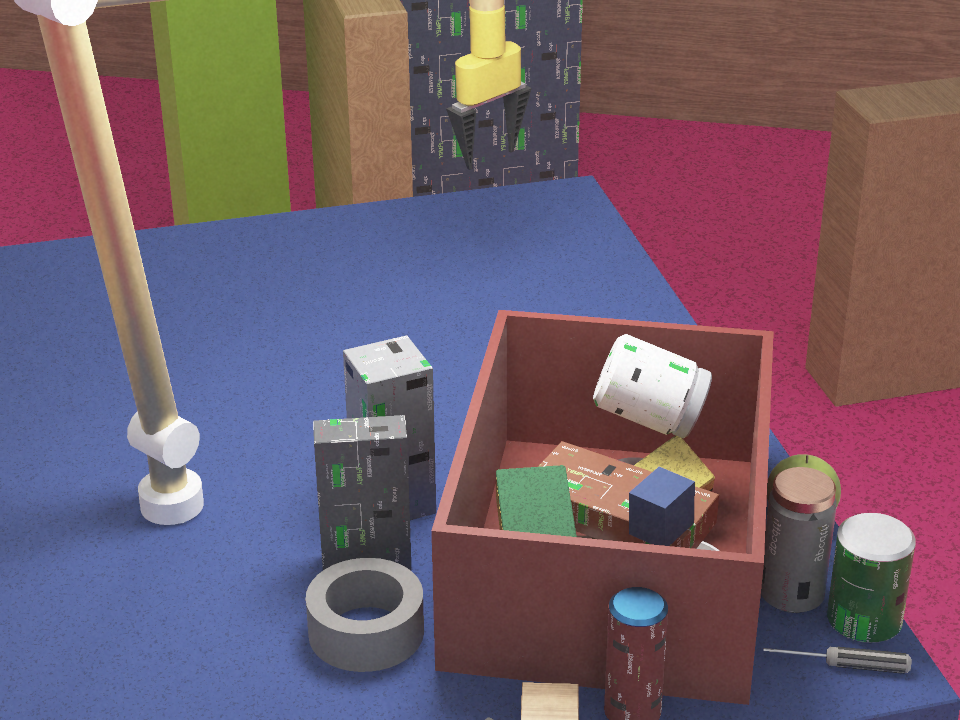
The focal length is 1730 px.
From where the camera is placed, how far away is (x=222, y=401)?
2.069 metres

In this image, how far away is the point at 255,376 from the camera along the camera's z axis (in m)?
2.116

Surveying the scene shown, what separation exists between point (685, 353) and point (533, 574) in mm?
405

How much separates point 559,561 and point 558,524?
79 millimetres

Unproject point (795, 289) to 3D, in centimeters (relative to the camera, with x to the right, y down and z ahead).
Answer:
(70.8, -15.8, 389.1)

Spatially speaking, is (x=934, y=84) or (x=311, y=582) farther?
(x=934, y=84)

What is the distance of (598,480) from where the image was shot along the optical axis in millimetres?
1744

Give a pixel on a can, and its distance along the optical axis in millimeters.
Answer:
[635, 654], 1546 millimeters

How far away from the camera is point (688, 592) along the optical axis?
61.79 inches

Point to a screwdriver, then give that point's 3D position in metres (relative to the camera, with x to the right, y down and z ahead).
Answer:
[860, 659], at (0.364, 0.286, 1.658)

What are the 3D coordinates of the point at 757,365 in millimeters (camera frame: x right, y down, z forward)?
(302, 6, 1885)

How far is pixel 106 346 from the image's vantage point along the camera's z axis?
2176 mm

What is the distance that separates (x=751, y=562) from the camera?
1.540m

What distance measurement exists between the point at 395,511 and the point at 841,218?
181.4cm

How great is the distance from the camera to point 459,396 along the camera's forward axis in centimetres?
207.6

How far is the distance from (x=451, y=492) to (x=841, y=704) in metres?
0.417

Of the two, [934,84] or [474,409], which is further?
[934,84]

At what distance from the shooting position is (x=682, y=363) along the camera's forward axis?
179.1 centimetres

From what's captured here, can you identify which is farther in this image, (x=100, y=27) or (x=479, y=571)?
(x=100, y=27)
